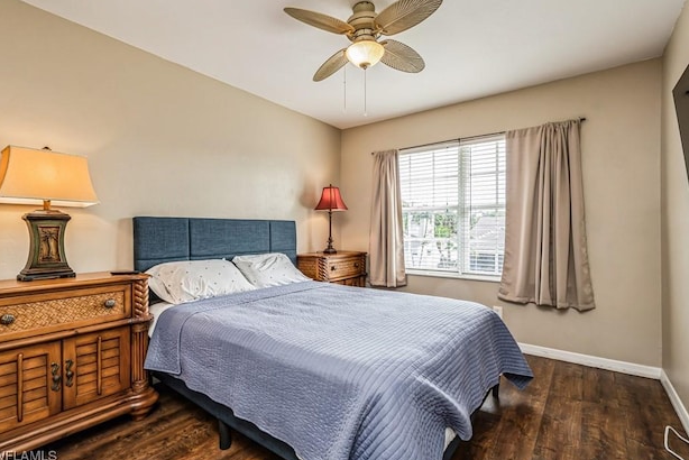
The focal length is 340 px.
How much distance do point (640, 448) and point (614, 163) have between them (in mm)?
2192

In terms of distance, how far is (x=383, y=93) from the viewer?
353cm

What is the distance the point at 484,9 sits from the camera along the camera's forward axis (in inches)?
86.4

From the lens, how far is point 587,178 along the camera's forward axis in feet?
10.2

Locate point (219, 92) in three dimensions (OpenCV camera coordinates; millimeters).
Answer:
(-1189, -1304, 3229)

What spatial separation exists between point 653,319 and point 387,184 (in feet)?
9.09

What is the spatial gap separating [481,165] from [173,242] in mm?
3127

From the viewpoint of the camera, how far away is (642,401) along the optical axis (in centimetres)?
244

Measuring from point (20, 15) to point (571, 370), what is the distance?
4786 mm

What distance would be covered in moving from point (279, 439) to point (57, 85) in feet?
8.52

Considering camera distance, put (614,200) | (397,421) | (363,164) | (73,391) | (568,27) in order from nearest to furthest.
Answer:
1. (397,421)
2. (73,391)
3. (568,27)
4. (614,200)
5. (363,164)

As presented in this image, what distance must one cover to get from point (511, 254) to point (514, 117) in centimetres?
137

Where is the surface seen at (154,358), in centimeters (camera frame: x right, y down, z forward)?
(-121, 81, 214)

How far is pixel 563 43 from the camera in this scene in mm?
2587

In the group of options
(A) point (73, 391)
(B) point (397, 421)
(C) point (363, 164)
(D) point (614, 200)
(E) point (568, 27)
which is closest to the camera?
(B) point (397, 421)

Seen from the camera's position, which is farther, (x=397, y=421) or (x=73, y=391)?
(x=73, y=391)

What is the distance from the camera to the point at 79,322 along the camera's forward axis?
192cm

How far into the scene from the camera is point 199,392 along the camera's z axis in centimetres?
192

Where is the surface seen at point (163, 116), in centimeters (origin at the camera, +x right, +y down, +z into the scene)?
(-151, -95, 282)

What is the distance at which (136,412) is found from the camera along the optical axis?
6.95 feet

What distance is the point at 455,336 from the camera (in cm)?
178

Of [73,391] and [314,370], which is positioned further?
[73,391]
